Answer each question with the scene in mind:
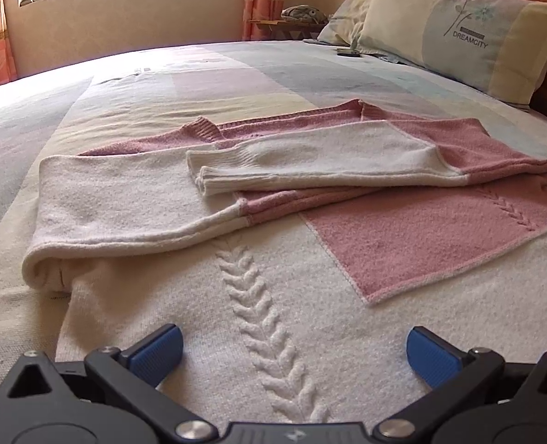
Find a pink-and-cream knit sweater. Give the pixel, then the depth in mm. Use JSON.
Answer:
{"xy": [281, 232], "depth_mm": 210}

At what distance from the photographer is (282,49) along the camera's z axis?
1.075 metres

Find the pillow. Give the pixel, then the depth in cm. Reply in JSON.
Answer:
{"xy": [466, 24], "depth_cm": 68.3}

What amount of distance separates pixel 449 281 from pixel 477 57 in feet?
2.606

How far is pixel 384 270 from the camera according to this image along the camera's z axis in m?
0.181

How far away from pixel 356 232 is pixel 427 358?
108 mm

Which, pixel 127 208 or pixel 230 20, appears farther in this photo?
pixel 230 20

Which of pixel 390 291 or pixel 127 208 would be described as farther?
pixel 127 208

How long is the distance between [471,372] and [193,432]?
7.0 centimetres

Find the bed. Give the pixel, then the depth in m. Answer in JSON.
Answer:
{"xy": [253, 82], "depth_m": 0.545}

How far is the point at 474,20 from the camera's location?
2.173 feet

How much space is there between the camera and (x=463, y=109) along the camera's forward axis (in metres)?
0.529

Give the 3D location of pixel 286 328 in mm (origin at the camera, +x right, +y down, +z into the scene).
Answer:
(6, 48, 151)

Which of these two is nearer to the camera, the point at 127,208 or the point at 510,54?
the point at 127,208

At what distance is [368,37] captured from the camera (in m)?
1.037

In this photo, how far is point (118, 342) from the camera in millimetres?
139

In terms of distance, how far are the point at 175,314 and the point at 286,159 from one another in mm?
164

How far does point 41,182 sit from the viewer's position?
0.738 feet

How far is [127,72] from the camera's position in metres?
0.666

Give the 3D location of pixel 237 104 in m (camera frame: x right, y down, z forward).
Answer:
(-0.049, -0.157, 0.439)
